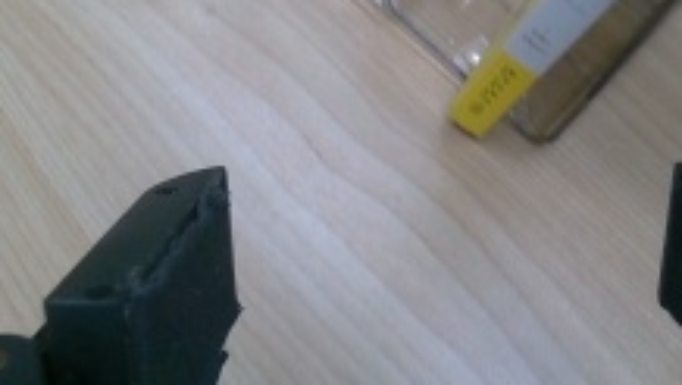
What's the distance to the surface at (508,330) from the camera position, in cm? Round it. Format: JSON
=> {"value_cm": 20}
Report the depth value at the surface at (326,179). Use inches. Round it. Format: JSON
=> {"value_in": 8}
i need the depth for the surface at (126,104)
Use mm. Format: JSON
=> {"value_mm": 210}
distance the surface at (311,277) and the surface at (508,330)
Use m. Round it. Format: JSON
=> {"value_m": 0.06}
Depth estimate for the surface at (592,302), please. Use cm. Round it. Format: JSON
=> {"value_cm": 21}
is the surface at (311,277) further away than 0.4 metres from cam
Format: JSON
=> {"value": false}
